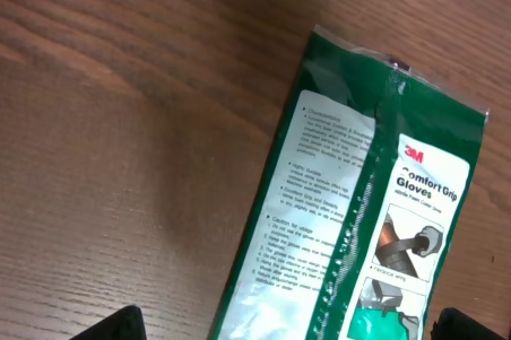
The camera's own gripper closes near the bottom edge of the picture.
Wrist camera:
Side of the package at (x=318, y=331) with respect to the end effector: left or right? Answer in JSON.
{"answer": "right"}
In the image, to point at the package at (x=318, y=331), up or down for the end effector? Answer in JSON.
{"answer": "down"}
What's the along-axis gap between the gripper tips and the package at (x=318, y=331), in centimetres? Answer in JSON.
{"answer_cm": 8.9}
